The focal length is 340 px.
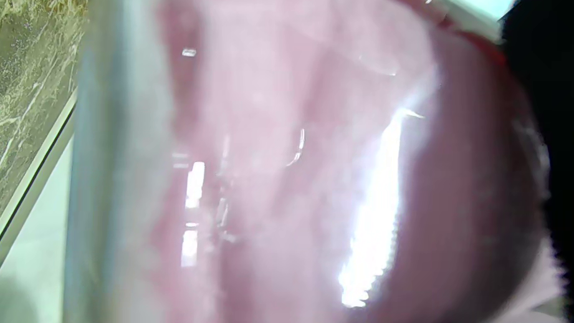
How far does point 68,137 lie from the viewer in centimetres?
57.1

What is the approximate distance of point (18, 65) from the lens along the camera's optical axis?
362mm

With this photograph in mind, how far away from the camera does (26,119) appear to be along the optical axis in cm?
41.8

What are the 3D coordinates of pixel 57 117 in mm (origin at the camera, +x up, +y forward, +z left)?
(62, 498, 326)

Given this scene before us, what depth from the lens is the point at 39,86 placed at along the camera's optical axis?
16.42 inches

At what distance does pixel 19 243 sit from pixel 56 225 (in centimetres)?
5.1

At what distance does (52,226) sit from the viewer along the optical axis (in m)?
0.542

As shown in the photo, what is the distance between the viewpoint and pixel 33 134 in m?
0.450

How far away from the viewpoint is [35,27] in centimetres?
36.5

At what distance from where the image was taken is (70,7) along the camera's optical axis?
41.6 centimetres

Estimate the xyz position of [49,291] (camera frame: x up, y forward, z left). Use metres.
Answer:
(-0.193, 0.510, 0.352)

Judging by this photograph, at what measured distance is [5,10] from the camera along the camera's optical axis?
31.1 centimetres

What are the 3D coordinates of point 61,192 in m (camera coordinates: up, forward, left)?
(-0.052, 0.565, 0.366)
